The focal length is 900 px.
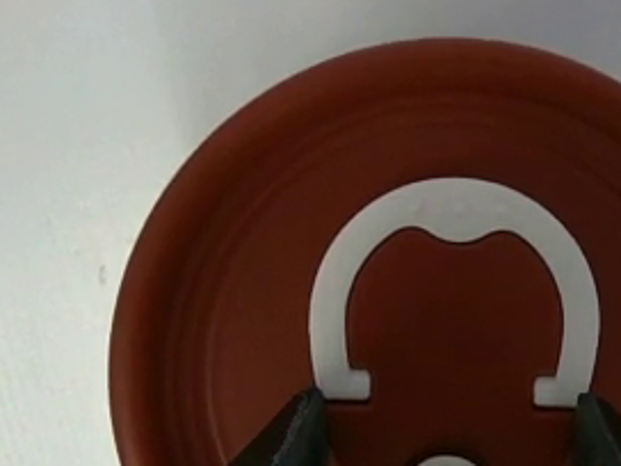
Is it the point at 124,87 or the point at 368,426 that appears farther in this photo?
the point at 124,87

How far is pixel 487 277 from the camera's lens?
5.83 inches

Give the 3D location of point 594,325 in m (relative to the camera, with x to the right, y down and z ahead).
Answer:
(0.048, 0.016, 0.147)

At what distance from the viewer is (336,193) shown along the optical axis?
154mm

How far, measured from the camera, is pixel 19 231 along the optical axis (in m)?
0.23

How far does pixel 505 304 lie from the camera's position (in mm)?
148

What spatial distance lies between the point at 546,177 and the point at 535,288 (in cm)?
1.9

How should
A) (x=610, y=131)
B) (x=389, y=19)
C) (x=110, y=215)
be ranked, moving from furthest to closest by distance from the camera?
1. (x=110, y=215)
2. (x=389, y=19)
3. (x=610, y=131)

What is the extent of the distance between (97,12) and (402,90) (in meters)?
0.10

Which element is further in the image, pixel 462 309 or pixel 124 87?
pixel 124 87

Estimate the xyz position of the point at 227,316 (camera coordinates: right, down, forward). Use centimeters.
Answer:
(-1.4, 1.5, 16.1)

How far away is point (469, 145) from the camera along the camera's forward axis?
0.489 ft

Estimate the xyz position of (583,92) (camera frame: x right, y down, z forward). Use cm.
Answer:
(4.5, -2.3, 14.4)

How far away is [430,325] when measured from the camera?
0.492 feet

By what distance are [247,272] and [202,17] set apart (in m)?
0.08

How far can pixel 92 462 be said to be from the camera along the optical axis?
237mm

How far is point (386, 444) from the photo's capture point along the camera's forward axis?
0.15 meters

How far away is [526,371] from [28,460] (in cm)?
14.7

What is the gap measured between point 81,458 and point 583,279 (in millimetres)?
147

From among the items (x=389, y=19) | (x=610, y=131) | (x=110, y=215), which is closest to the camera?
(x=610, y=131)

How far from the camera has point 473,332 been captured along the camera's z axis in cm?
14.9

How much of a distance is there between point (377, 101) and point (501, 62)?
2.1 centimetres
